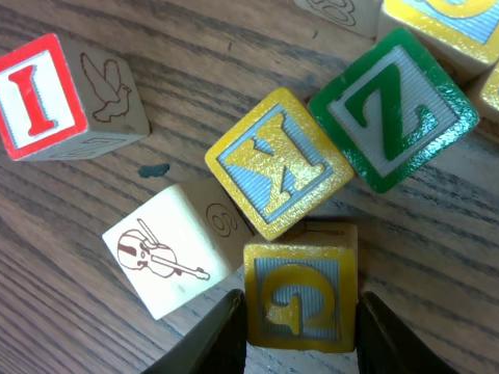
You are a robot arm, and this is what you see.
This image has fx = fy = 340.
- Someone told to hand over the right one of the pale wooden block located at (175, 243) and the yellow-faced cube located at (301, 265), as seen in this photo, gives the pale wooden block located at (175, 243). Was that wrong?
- Yes
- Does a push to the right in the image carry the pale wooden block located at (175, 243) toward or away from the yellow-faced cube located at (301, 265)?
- Toward
